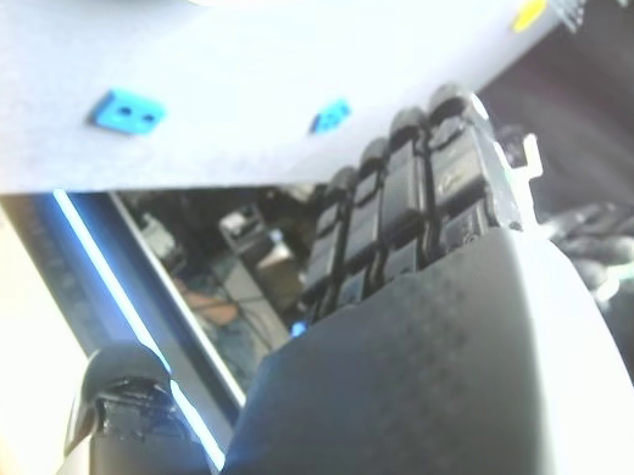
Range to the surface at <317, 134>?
49.8 centimeters

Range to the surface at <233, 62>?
30.5 centimeters

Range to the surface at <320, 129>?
48.5 centimeters

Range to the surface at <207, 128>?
35.5 centimeters

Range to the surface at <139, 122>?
29.0 centimeters

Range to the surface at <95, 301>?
50.1 centimeters

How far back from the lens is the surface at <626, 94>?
74.4 centimeters

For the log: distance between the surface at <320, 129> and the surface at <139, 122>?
23.8 centimeters

